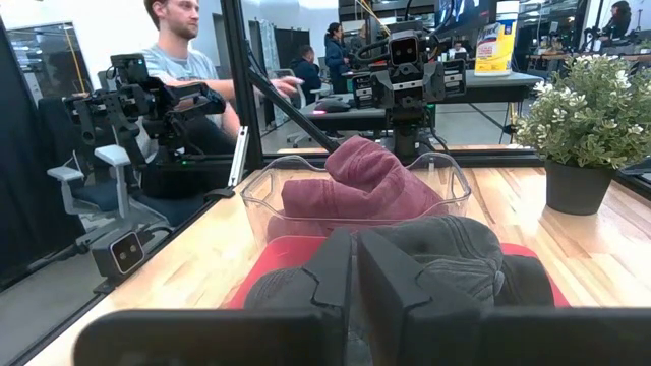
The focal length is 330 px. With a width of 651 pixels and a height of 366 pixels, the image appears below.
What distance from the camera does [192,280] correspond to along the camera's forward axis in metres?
0.416

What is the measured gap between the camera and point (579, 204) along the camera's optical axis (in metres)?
0.475

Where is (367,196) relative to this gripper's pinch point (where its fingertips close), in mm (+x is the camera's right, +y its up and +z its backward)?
(38, 5, -262)

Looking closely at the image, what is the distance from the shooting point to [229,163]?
83.3 cm

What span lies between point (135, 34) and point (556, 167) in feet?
13.758

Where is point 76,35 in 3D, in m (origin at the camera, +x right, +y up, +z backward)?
(-2.576, 1.562, -3.402)

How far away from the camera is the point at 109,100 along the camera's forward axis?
0.627 m

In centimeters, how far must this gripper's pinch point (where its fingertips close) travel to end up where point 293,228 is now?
27.2

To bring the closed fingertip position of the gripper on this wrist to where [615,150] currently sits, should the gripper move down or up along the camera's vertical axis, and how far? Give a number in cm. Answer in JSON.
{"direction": "up", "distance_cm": 5.9}

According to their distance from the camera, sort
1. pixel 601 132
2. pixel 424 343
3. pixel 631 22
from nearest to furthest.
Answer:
pixel 424 343, pixel 601 132, pixel 631 22

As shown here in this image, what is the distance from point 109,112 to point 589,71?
0.782 m

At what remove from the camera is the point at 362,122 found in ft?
3.350

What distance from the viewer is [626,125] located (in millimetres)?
386

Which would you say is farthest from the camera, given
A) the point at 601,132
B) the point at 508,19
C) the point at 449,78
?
the point at 508,19

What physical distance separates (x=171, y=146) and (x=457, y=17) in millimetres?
954

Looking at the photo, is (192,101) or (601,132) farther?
(192,101)

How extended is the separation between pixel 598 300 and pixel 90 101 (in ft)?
2.692

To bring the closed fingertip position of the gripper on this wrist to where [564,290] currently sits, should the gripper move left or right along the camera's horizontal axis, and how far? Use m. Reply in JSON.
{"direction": "right", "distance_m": 0.245}

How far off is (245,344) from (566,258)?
476 mm

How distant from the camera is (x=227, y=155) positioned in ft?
2.918

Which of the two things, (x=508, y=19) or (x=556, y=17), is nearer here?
(x=508, y=19)

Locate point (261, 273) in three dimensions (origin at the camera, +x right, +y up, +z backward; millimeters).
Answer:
(-59, -85, -315)

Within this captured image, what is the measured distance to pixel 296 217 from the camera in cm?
38.2

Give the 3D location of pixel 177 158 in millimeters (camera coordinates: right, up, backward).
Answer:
(-385, 70, -864)

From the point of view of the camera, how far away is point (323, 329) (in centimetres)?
3.4

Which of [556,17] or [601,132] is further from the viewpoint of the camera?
[556,17]

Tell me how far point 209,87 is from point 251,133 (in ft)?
0.953
